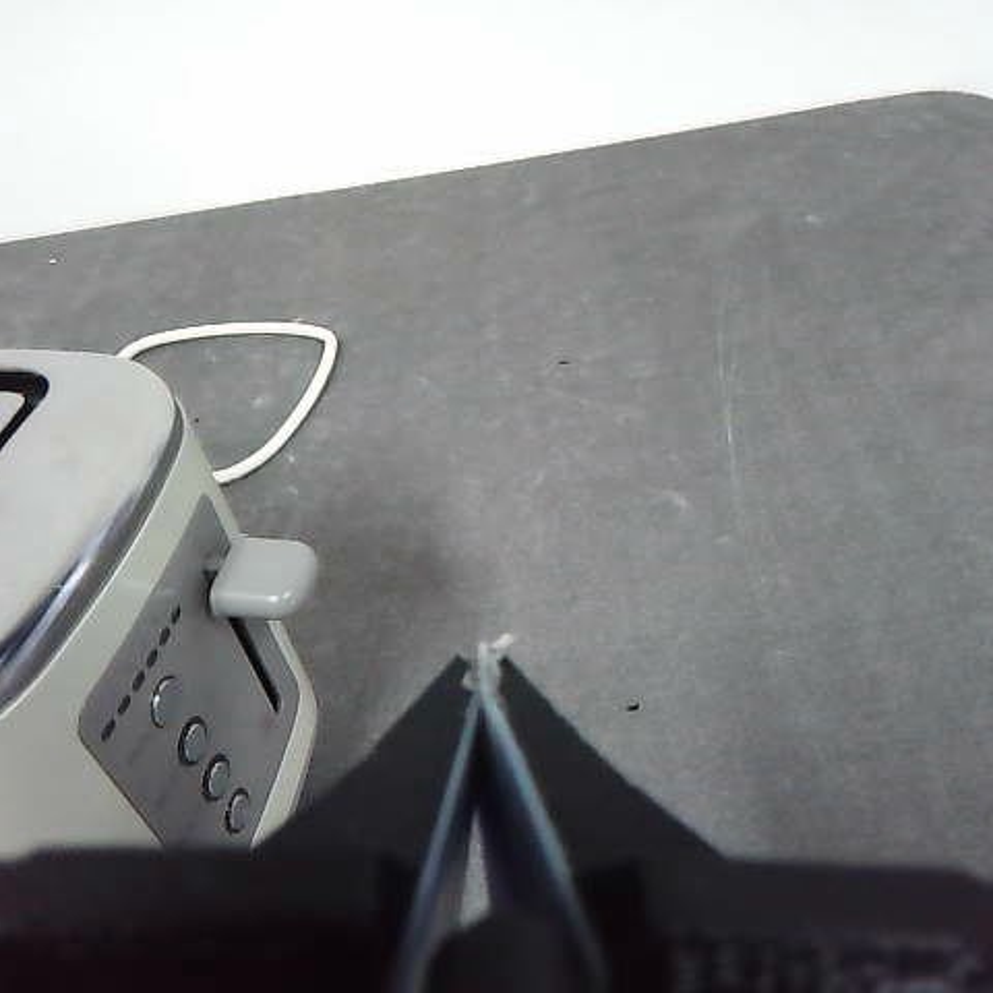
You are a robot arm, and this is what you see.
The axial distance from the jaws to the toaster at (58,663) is 3.0 in.
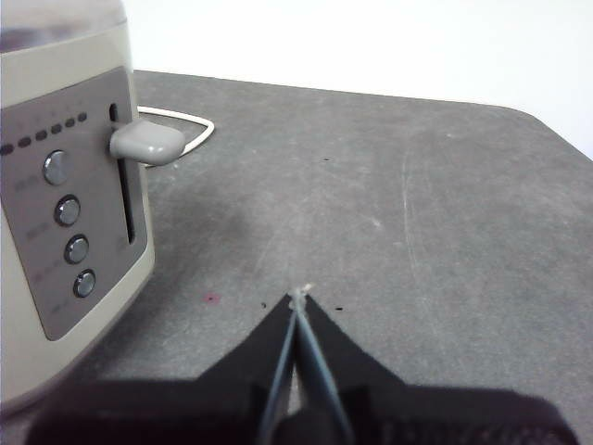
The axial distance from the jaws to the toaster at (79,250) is 2.4 in.
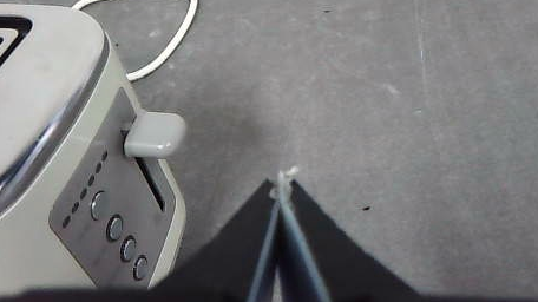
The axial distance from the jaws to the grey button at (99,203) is 4.2 in.
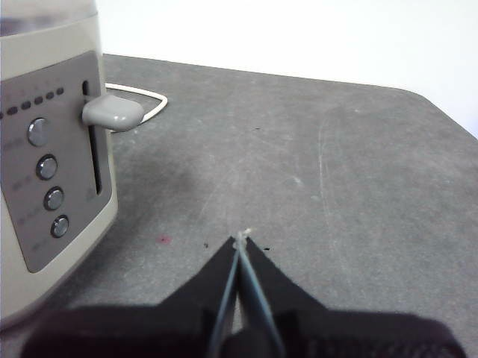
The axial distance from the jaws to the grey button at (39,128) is 2.0 in.
